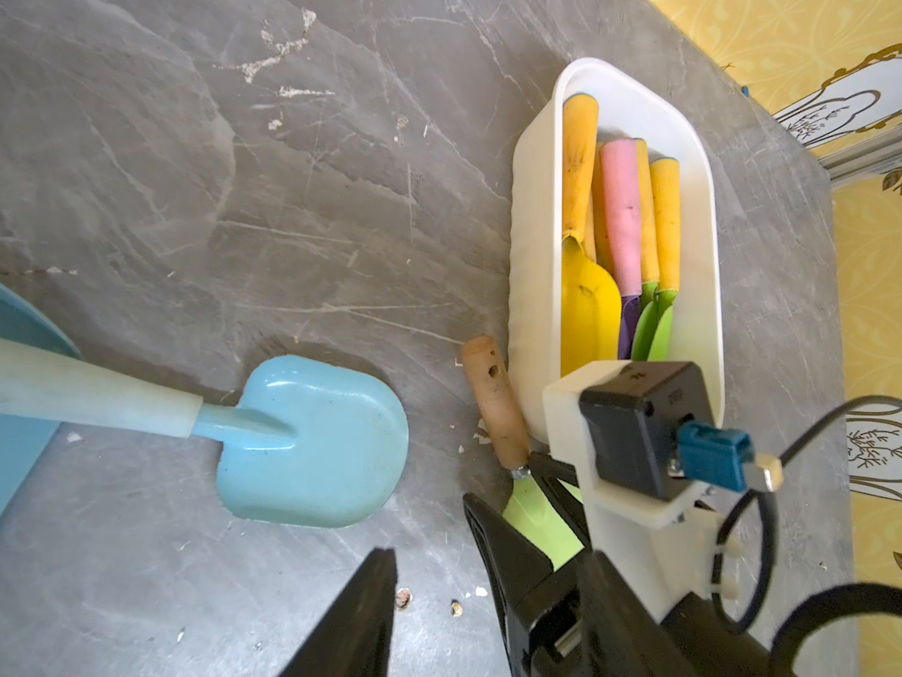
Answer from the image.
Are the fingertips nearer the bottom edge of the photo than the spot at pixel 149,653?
No.
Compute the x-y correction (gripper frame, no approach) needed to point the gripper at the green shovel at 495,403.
You'd move 0.010 metres right and 0.047 metres down.
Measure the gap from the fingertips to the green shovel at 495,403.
That's about 0.144 metres.
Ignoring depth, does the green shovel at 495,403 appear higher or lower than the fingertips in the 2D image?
The green shovel at 495,403 is higher in the 2D image.
